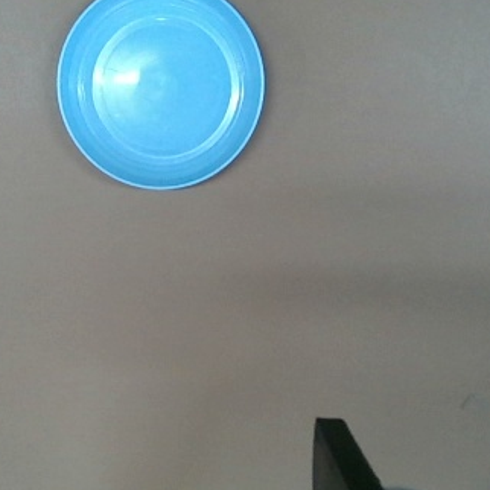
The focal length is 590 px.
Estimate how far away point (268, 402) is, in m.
0.651
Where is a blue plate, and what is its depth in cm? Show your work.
Position in the image: (162, 84)
Edges: (57, 83), (265, 83)
Size in the image = 265 − 57 = 208 px
True size ≈ 20.1 cm
Depth = focal length × true size / size in the image = 590 × 20.1 / 208 = 57.0 cm
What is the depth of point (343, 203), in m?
0.609
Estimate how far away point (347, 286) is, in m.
0.625
